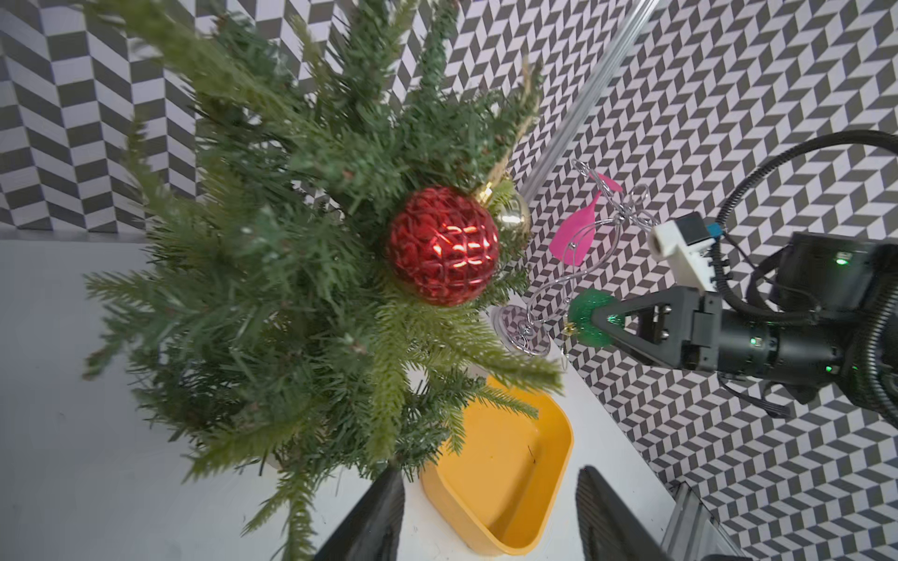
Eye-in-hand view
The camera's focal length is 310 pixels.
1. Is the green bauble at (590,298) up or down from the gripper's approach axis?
Down.
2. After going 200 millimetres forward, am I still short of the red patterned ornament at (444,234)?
No.
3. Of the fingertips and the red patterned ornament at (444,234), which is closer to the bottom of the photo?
The fingertips.
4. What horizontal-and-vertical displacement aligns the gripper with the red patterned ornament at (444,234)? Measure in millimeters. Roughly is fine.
Left 11 millimetres, then up 49 millimetres.
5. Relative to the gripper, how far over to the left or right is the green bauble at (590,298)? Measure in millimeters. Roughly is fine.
Right 115 millimetres.
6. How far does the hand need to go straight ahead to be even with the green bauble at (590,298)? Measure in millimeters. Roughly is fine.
208 millimetres.
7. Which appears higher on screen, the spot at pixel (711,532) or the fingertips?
The fingertips.
